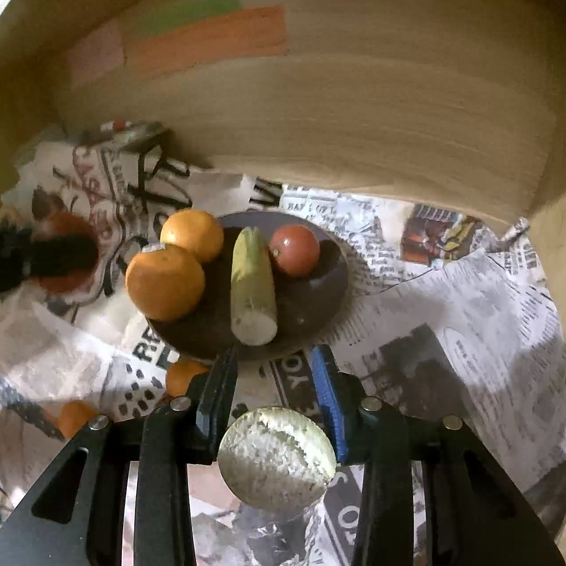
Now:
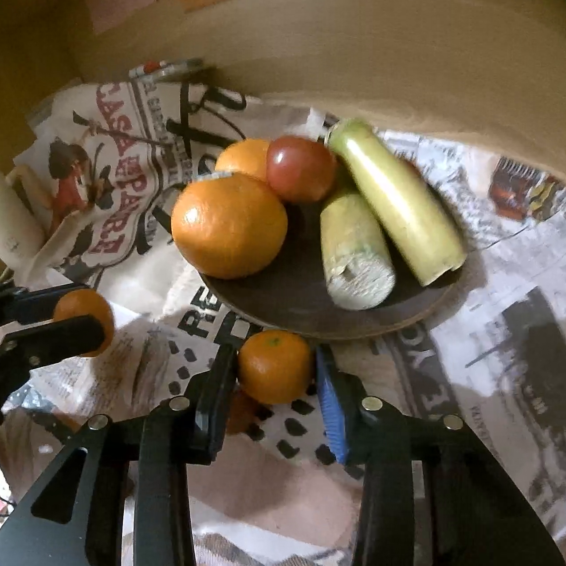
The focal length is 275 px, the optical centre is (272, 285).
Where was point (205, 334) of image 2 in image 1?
[150, 359]
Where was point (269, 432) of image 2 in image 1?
hidden
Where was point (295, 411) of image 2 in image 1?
hidden
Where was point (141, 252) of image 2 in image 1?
[107, 294]
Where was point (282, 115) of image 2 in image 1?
[219, 181]
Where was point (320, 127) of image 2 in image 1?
[252, 189]
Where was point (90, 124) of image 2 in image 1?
[66, 179]
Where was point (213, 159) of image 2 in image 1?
[165, 217]
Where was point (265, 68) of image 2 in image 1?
[211, 135]
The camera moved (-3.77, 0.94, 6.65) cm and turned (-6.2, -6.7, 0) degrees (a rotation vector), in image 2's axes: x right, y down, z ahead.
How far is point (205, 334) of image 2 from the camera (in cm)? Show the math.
Same point in image 1: (150, 359)
Lens distortion: too large to triangulate
Depth ≈ 16.3 cm
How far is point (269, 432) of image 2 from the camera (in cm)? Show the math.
Same point in image 1: hidden, so can't triangulate
Depth ≈ 12.0 cm
